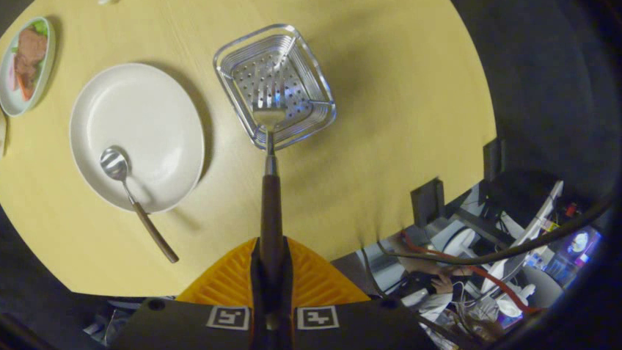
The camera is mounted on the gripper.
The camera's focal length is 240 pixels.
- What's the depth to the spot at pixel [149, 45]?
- 0.204 metres
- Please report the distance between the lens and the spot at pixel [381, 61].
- 0.268 metres
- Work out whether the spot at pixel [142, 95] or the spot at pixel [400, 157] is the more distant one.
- the spot at pixel [400, 157]
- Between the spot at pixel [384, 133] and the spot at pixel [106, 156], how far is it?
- 0.369 metres
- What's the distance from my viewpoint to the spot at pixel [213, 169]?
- 0.276 metres
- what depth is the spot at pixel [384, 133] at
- 0.303 metres
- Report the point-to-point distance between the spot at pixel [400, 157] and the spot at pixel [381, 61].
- 0.149 metres
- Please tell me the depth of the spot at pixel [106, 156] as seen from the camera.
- 0.227 metres
